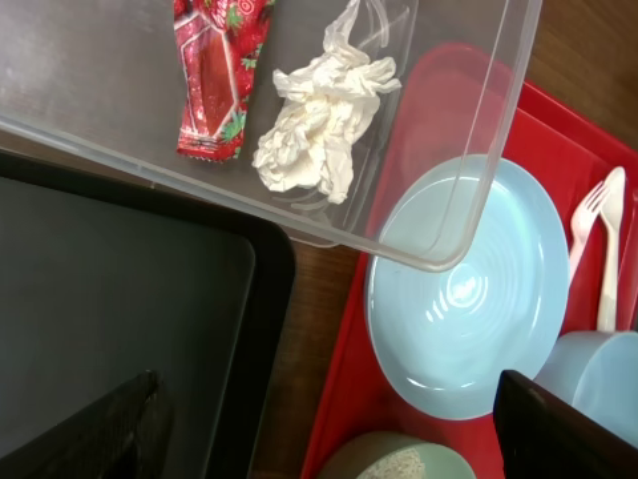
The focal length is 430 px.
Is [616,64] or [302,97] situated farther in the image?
[616,64]

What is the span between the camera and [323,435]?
0.903 ft

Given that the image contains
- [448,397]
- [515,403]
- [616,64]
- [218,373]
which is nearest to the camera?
[515,403]

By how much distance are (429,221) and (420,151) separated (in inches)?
2.23

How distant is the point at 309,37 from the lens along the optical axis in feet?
0.829

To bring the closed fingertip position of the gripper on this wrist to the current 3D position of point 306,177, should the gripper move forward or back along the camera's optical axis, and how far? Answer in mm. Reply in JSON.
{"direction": "forward", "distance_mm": 129}

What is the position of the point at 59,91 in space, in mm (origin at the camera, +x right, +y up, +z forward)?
(-122, 69, 205)

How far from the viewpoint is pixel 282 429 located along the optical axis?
0.871ft

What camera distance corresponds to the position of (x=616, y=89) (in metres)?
0.381

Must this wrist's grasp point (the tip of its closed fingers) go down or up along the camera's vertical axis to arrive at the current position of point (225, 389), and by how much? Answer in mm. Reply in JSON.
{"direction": "down", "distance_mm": 52}

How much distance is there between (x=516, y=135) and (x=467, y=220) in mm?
185

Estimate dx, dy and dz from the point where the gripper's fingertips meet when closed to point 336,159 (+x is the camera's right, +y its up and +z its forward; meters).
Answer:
(0.007, 0.075, 0.126)

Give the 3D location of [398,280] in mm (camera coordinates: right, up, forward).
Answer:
(53, -27, 288)

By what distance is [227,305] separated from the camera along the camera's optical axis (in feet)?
0.809

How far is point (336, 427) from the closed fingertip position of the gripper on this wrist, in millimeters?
204

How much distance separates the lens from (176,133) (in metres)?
0.226

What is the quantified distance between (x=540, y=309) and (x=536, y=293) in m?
0.013

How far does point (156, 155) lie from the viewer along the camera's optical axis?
223 millimetres

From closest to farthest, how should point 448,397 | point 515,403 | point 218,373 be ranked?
point 515,403, point 218,373, point 448,397

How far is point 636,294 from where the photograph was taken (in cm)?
38.5

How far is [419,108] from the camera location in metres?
0.250

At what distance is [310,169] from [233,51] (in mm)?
71

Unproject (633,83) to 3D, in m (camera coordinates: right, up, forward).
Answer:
(0.295, 0.147, 0.390)

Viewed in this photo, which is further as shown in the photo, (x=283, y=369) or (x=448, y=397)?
(x=448, y=397)

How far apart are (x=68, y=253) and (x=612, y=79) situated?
0.447 m

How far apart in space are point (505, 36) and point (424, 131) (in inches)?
2.39
